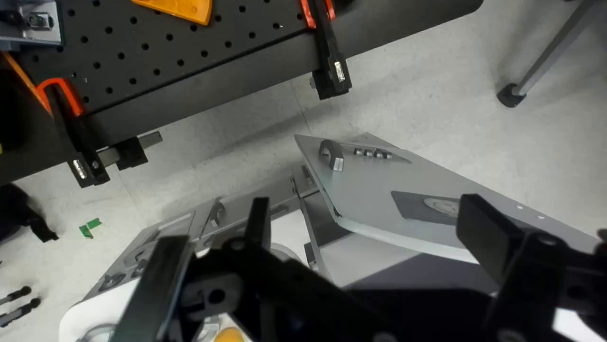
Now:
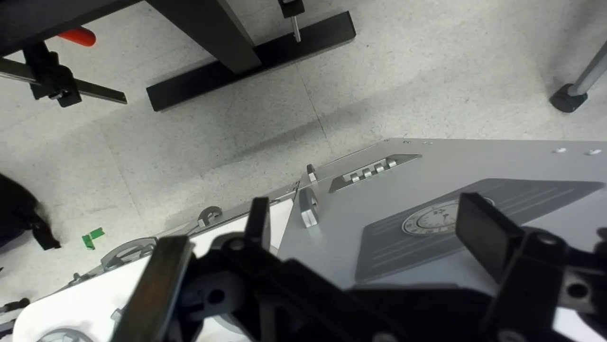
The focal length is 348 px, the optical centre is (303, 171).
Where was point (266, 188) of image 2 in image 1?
[256, 176]
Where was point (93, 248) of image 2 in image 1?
[91, 237]
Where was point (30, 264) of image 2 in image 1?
[28, 255]
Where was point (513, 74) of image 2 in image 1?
[469, 73]
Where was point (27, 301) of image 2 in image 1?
[29, 289]
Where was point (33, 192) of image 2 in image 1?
[23, 187]
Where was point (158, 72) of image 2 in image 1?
hidden
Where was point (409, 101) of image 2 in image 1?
[383, 97]
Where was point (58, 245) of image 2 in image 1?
[55, 236]
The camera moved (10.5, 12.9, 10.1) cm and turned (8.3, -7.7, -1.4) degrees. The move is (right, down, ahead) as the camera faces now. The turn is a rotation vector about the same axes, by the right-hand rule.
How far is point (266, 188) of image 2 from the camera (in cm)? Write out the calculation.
Match in image 1: (256, 176)
Lens distortion: small
Without the rotation = (256, 176) rotated by (-8.3, 7.7, 1.4) degrees = (302, 226)
Parallax in y = 226 - 188 = 38 px
Pixels from centre = 226 - 171 = 55 px
Depth = (focal length * move down - pixels from centre * move ahead) / parallax = (348 * 12.9 - 55 * 10.1) / 38 = (4489.2 - 555.5) / 38 = 3933.7 / 38 = 103.5 cm
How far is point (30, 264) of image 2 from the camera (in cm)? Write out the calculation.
Match in image 1: (28, 255)
Lens distortion: small
Without the rotation = (28, 255) rotated by (-8.3, 7.7, 1.4) degrees = (85, 294)
Parallax in x = 85 - 30 = 55 px
Pixels from centre = 85 - 303 = -218 px
Depth = (focal length * move right - pixels from centre * move ahead) / parallax = (348 * 10.5 - (-218) * 10.1) / 55 = (3654 - (-2201.8)) / 55 = 5855.8 / 55 = 106.5 cm
